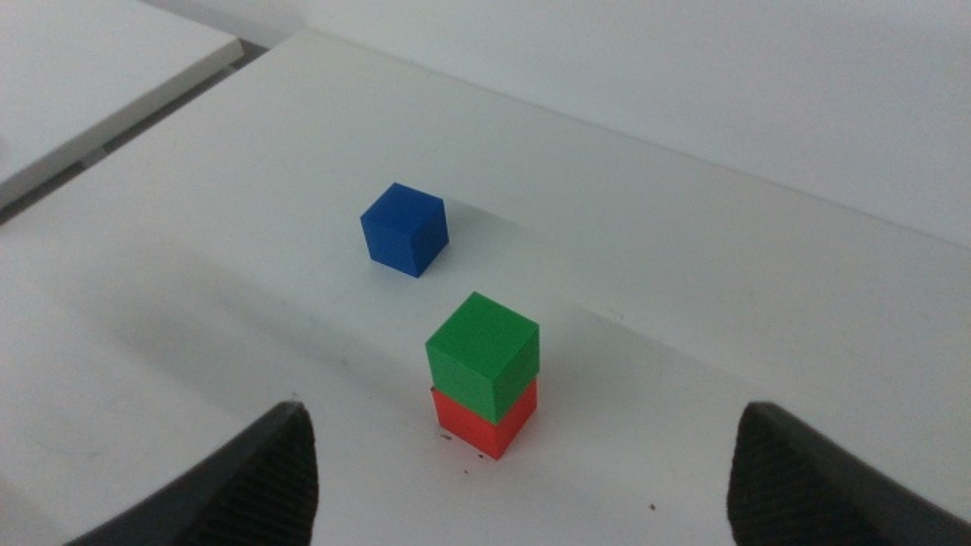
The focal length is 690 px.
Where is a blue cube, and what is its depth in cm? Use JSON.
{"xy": [402, 222], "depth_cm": 54.4}
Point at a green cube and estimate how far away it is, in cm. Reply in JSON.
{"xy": [483, 346], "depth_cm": 40.4}
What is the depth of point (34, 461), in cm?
48.6
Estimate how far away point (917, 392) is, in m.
0.486
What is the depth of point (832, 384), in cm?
49.4
